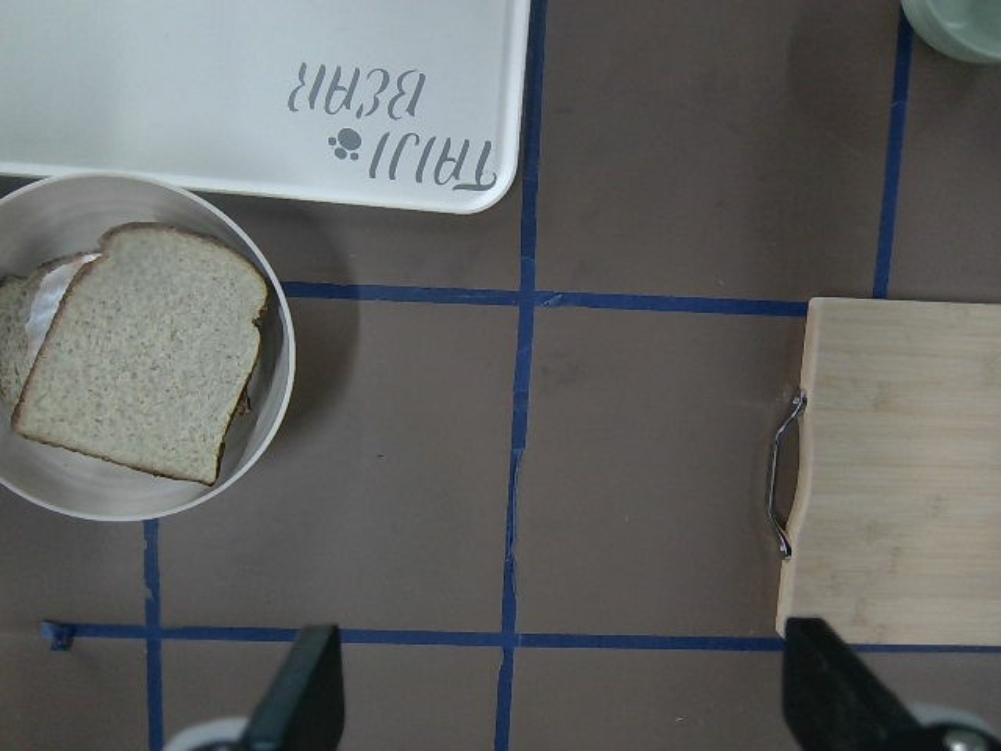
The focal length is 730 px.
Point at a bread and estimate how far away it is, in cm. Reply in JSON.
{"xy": [147, 355], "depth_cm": 41.5}
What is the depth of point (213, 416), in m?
0.425
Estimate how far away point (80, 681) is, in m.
0.500
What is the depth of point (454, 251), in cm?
47.0
